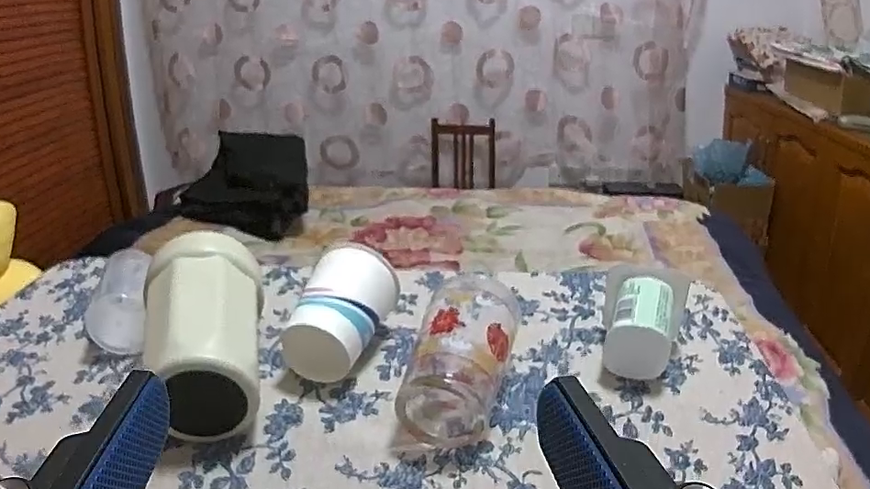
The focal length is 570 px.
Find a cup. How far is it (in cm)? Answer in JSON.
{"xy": [350, 296], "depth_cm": 37.4}
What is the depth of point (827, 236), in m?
1.187
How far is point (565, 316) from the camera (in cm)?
42.2
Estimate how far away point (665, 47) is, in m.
1.828
